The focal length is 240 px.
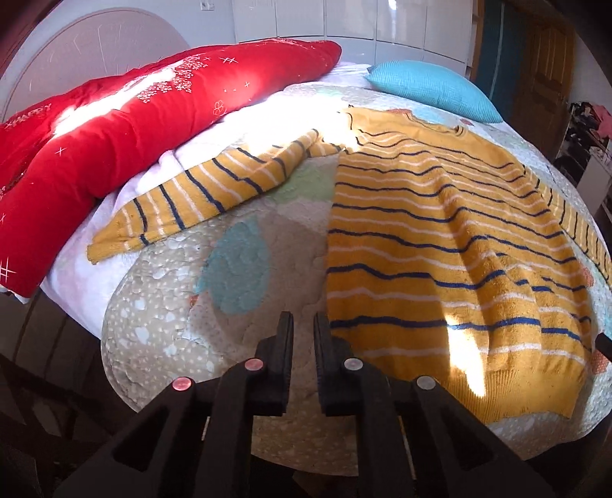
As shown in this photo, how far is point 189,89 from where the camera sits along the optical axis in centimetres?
30.4

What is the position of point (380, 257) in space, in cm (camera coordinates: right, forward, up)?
(6.1, 17.9, -0.1)

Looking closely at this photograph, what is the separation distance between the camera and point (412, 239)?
0.635 ft

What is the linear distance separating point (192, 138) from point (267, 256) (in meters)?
0.349

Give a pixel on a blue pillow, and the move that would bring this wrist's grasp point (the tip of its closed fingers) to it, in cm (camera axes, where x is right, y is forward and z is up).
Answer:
(432,88), offset (35.7, 32.3, 49.6)

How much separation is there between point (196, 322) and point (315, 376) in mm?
91

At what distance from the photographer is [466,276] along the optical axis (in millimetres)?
167

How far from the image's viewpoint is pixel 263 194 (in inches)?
9.66

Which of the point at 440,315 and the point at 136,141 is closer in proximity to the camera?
the point at 440,315

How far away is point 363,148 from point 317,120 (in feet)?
0.494

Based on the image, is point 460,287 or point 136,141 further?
point 136,141

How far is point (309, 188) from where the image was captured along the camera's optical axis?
25.4 centimetres

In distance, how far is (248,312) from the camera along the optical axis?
0.156 m

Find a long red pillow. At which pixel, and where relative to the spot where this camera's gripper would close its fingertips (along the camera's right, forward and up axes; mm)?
(126,115), offset (-270, 103, 249)

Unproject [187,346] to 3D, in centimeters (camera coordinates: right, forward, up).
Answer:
(-8.3, 14.5, -6.5)

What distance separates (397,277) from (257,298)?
4.11 inches

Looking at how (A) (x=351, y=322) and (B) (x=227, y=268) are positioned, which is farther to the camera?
(B) (x=227, y=268)

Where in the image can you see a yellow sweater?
[440,245]

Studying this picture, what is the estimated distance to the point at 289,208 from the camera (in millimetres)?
231

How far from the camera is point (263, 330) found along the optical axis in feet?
0.490
